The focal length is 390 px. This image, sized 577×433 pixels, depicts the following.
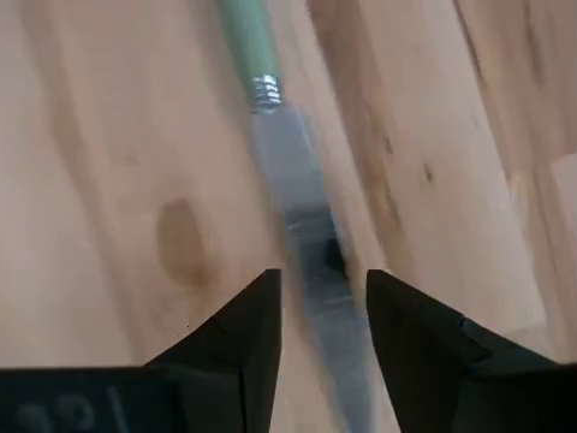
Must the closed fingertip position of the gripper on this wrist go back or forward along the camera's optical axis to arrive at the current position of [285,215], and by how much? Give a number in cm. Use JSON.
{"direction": "forward", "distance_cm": 2.4}

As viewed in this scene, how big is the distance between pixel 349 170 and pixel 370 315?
0.051 m

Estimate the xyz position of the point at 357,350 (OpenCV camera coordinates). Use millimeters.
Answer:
(23, 45, 132)

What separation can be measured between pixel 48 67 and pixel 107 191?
0.051 m

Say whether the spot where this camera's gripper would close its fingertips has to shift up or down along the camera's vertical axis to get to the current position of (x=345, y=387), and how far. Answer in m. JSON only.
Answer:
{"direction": "down", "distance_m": 0.040}

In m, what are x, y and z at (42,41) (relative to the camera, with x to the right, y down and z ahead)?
(-0.090, -0.064, 0.143)

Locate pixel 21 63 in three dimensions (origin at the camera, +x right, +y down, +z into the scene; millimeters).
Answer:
(-99, -57, 144)

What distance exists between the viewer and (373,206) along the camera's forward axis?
0.426ft

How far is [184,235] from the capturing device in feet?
0.453

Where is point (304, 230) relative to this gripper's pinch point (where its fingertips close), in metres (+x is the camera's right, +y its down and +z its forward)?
(-0.006, -0.014, 0.024)

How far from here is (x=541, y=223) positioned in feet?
0.405

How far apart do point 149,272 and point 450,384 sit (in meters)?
0.109

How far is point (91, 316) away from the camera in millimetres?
143

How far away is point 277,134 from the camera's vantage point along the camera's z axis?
13.3cm

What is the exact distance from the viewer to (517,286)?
0.125 meters

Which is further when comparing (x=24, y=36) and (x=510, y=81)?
(x=24, y=36)

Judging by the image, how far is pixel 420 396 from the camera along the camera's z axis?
72 millimetres

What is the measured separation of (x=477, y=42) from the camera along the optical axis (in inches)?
4.89

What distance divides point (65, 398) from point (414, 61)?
12.9 centimetres

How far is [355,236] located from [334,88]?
0.050m

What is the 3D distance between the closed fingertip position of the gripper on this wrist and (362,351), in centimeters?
3.8

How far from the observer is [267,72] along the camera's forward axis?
12.9 cm

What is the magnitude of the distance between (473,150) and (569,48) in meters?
0.043
